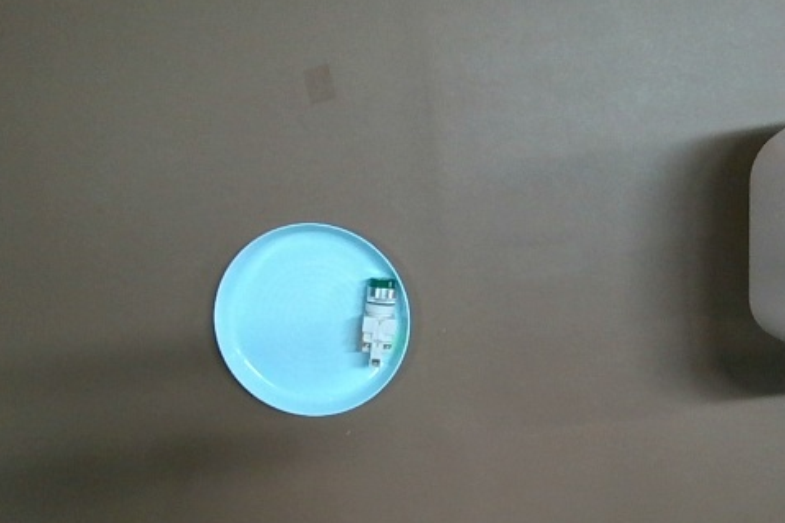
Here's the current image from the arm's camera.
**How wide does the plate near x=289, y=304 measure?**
186 mm.

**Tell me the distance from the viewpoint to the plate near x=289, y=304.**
610 mm.

